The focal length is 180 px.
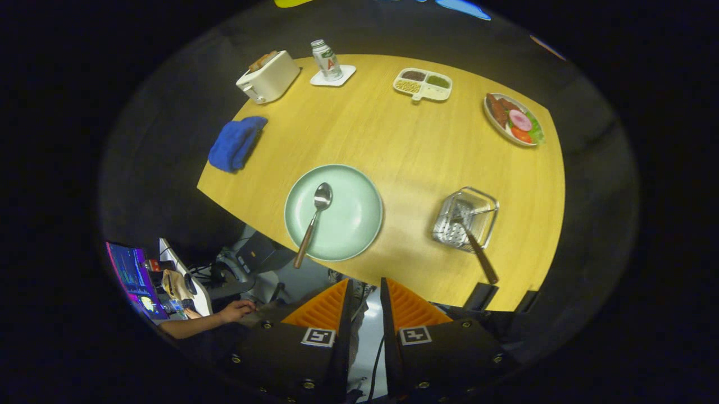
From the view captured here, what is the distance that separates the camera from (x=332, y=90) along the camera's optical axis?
1.430ft

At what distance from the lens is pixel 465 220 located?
12.68 inches

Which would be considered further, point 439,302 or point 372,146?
point 372,146

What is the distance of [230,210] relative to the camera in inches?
16.93

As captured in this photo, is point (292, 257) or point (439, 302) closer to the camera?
point (439, 302)

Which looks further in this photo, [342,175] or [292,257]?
[292,257]

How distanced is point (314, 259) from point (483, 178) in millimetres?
418

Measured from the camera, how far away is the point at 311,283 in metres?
1.185

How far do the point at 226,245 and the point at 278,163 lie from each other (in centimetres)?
128.4

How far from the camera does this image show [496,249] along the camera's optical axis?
302 mm

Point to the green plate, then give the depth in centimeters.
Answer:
(360,207), 36.6 centimeters

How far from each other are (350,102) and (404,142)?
0.682 feet

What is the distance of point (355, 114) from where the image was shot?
0.408 metres

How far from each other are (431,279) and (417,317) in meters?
0.274

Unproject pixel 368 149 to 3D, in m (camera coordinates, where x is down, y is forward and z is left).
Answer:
(-0.151, 0.386, -0.010)

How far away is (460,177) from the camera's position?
0.344 meters

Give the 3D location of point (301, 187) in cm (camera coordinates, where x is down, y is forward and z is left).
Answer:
(-5.5, 38.0, 13.5)

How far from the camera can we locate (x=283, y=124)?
1.453ft

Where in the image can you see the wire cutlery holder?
(466,219)

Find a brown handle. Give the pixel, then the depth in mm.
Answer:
(483, 258), 207 mm

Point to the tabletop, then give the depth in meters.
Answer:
(404, 146), 0.374 meters
